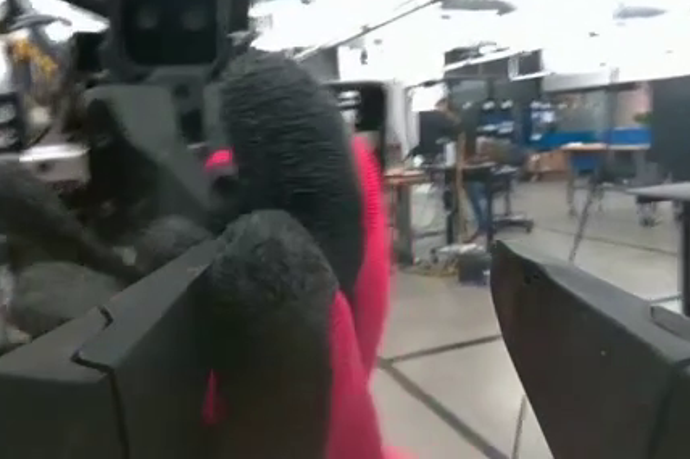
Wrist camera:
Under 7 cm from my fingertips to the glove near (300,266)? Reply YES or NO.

YES.

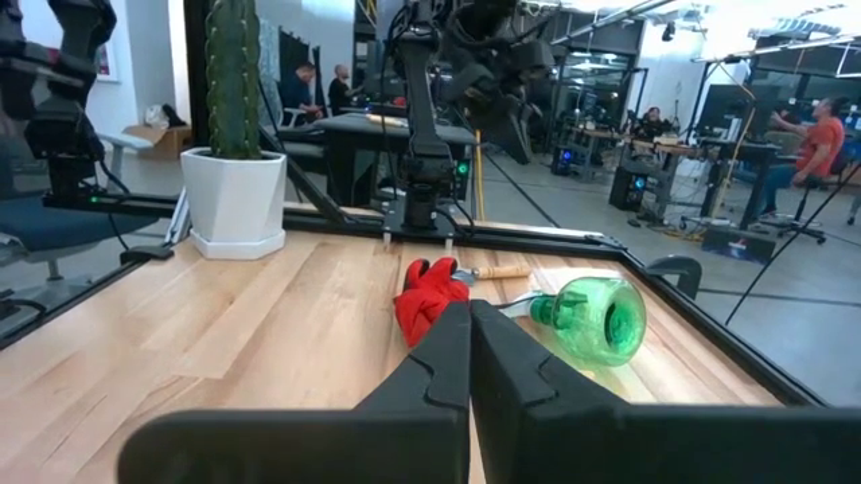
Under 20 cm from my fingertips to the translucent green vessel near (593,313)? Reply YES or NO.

NO.

